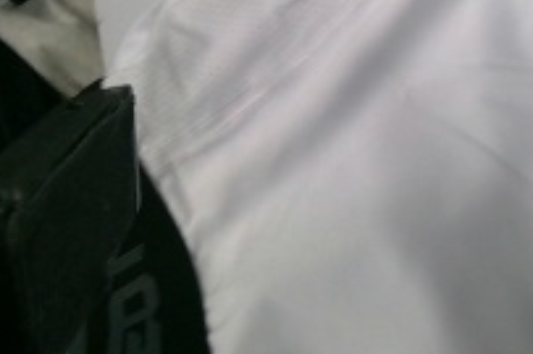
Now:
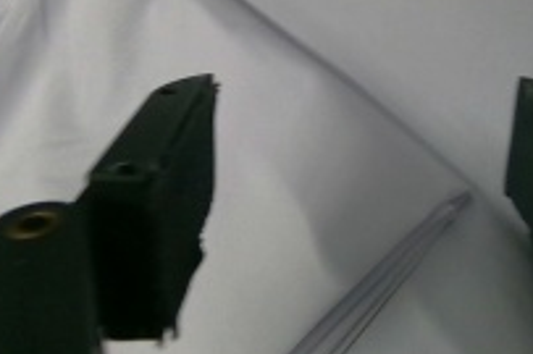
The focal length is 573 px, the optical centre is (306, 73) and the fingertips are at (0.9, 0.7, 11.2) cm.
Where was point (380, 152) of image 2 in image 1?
out of view
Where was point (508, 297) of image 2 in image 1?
out of view
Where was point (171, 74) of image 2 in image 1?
out of view
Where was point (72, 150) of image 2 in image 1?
[519, 78]
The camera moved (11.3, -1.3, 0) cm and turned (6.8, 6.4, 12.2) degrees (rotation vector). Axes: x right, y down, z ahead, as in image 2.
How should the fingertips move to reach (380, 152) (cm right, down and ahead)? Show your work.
In image 1: out of view, so can't triangulate
Depth by eye ≈ 12.8 cm
Right of the camera = (x − centre x) × depth ÷ focal length = (380 − 306) × 12.8 ÷ 573 = 1.7 cm
Down from the camera = (y − centre y) × depth ÷ focal length = (152 − 73) × 12.8 ÷ 573 = 1.8 cm
Offset = (right, down, depth) − fingertips = (1.7, 1.8, 12.8) − (0.9, 0.7, 11.2) = (0.8, 1.1, 1.6) cm
Between the fingers? maybe
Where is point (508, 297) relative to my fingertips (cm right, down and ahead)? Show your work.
In image 1: out of view, so can't triangulate
Depth by eye ≈ 10.6 cm
Right of the camera = (x − centre x) × depth ÷ focal length = (508 − 306) × 10.6 ÷ 573 = 3.7 cm
Down from the camera = (y − centre y) × depth ÷ focal length = (297 − 73) × 10.6 ÷ 573 = 4.1 cm
Offset = (right, down, depth) − fingertips = (3.7, 4.1, 10.6) − (0.9, 0.7, 11.2) = (2.8, 3.4, -0.6) cm
Between the fingers? no
